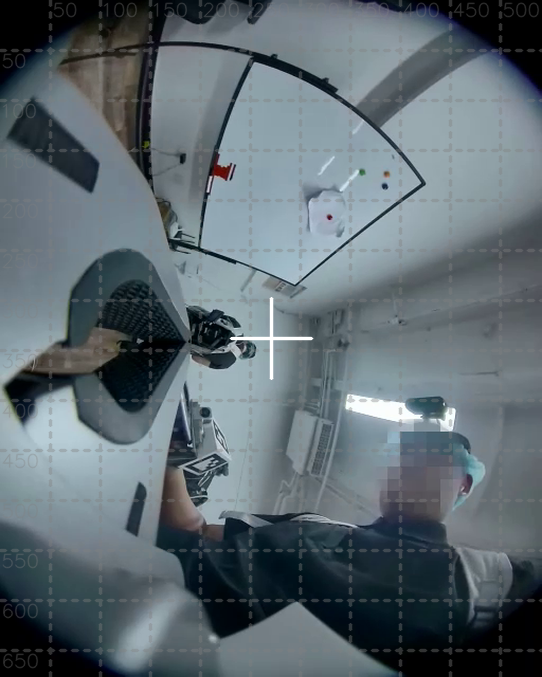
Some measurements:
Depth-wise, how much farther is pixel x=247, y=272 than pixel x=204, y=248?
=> Around 1.11 metres.
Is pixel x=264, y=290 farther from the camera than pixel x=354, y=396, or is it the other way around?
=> Pixel x=264, y=290.
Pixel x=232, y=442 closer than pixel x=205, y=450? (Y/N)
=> N.
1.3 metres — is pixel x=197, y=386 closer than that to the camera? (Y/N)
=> N.
